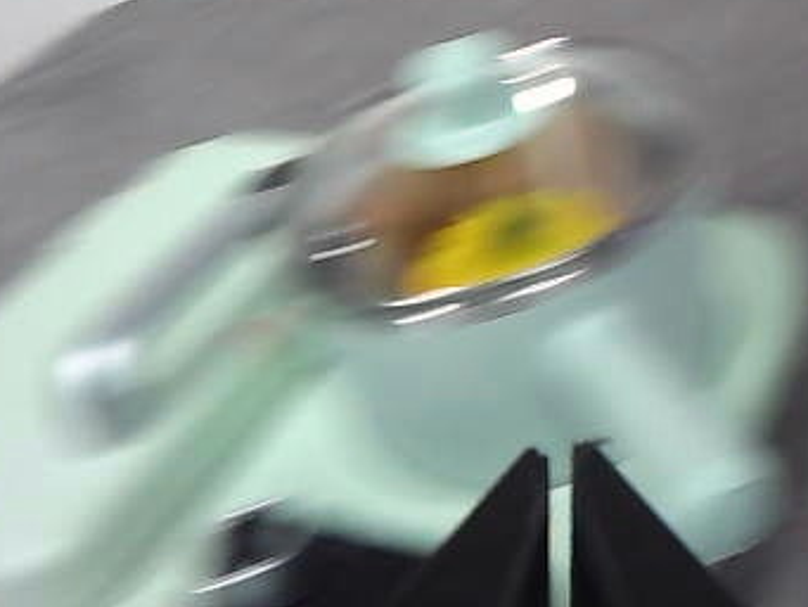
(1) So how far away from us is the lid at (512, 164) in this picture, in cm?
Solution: 37.0 cm
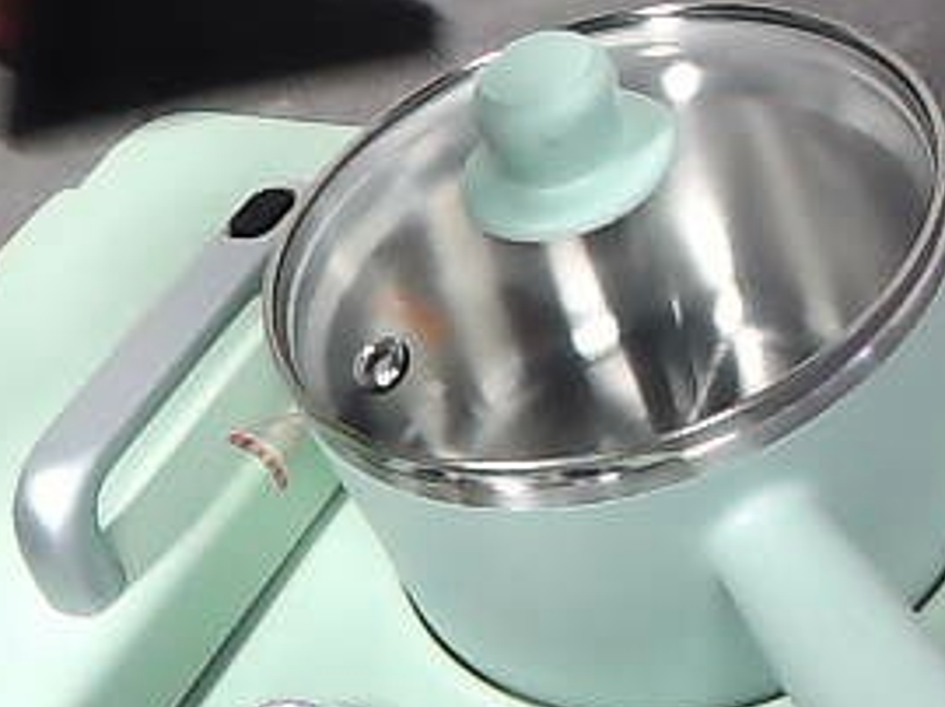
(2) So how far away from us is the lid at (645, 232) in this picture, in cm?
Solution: 34.3 cm
